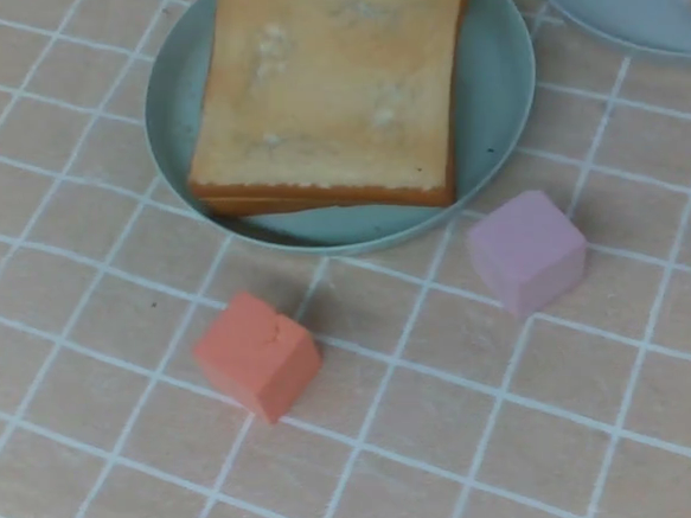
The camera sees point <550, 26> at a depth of 54.0 centimeters.
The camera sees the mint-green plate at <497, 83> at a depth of 52.0 centimeters.
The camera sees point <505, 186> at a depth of 49.6 centimeters.
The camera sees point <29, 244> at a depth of 52.2 centimeters.
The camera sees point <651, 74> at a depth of 51.6 centimeters.
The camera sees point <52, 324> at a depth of 49.7 centimeters.
